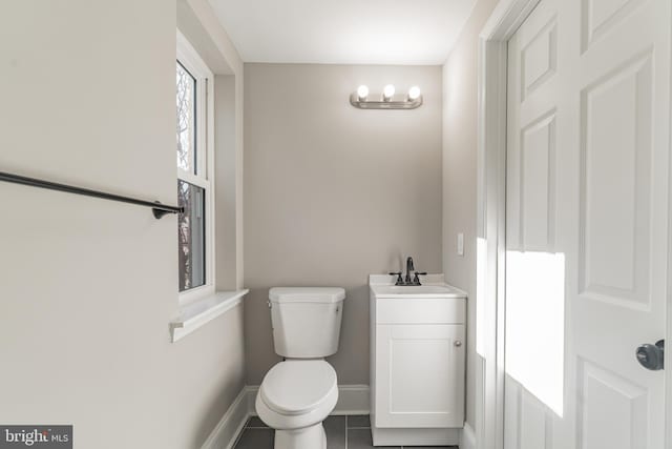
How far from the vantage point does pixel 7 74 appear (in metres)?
0.69

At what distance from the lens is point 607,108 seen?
992mm

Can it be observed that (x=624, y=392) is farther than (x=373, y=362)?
No

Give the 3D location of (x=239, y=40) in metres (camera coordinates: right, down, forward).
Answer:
(-0.57, -1.09, 2.13)

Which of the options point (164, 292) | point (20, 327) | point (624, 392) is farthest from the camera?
point (164, 292)

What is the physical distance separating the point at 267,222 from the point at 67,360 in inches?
63.3

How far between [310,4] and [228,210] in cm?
123

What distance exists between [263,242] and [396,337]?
1061 mm

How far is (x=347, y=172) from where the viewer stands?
2.40 metres

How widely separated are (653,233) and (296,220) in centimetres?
186

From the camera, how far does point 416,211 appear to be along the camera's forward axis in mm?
2408

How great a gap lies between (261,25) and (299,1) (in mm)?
310

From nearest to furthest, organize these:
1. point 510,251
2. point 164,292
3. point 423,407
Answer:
point 164,292 → point 510,251 → point 423,407

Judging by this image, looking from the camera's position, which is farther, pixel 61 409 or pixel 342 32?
pixel 342 32

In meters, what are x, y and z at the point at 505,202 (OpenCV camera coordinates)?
(0.77, -0.10, 1.63)

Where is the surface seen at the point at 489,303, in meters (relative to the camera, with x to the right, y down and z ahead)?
(0.71, 0.37, 1.66)

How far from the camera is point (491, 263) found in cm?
164

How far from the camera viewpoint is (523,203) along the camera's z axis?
1.49 m

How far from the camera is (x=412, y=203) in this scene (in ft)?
7.90

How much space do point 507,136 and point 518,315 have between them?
797mm

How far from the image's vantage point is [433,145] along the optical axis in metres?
2.41

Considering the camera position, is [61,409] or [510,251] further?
[510,251]

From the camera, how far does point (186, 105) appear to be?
200 cm
